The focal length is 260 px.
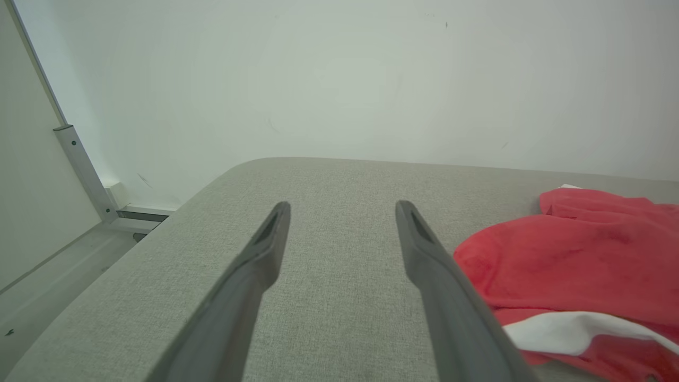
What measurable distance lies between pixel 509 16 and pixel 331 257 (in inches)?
23.42

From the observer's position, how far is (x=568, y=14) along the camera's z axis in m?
0.47

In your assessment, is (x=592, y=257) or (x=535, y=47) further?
(x=535, y=47)

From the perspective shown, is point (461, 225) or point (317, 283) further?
point (461, 225)

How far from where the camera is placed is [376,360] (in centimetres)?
19.0

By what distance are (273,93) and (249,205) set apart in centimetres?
37.7

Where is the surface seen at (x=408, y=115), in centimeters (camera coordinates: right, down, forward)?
(16.3, -20.7, 60.8)

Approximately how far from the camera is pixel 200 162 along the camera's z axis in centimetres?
74.2

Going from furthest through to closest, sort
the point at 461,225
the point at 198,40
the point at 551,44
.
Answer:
1. the point at 198,40
2. the point at 551,44
3. the point at 461,225

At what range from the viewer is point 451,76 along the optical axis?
557 mm

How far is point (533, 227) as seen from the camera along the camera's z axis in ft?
0.75

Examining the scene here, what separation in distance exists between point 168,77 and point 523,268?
0.82m

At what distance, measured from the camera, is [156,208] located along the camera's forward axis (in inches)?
33.27

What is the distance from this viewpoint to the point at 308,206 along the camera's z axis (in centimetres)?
34.8

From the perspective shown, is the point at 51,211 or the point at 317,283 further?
the point at 51,211

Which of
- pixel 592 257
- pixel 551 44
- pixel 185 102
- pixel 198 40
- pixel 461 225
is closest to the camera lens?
pixel 592 257

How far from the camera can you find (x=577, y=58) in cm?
50.5

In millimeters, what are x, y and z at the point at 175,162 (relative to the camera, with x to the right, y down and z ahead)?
(-484, -120, 753)

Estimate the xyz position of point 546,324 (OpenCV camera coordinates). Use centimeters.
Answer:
(14.3, 8.4, 17.1)

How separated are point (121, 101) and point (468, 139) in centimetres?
92.4

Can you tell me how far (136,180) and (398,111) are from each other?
2.707 feet

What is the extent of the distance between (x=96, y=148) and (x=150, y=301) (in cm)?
82.5

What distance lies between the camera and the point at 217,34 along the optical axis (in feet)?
1.91
